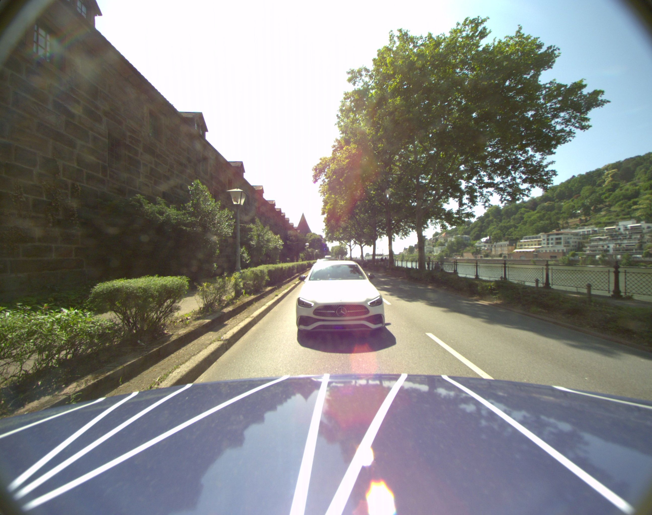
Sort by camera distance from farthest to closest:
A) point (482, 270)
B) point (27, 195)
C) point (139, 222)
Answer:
point (482, 270), point (139, 222), point (27, 195)

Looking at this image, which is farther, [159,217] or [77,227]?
[159,217]

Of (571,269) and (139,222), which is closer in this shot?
(139,222)

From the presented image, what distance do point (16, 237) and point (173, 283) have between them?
4.36 m

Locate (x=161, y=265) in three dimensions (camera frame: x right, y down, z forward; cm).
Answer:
(-620, 20, 858)

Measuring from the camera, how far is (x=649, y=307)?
708 cm

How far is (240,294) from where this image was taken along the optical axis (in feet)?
25.2

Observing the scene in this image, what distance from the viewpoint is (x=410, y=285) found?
1393 cm

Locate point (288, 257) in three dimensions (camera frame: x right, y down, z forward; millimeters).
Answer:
(-7134, -411, 41975)

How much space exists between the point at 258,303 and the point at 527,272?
1314cm

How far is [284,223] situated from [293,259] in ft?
26.4

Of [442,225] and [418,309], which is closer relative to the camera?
[418,309]

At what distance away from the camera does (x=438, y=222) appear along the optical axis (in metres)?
31.9

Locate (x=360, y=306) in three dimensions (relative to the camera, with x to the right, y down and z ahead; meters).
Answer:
(0.63, 0.87, 4.31)

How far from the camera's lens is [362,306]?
432 centimetres

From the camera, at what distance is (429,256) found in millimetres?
28606

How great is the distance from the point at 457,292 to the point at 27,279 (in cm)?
1438

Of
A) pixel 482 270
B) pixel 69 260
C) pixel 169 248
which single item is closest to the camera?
pixel 69 260

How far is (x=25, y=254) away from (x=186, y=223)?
420 cm

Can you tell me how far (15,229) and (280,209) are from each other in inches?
1654

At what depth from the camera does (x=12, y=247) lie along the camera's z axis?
18.5 feet

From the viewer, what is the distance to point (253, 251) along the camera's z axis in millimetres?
20085

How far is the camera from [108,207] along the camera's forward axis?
7876mm
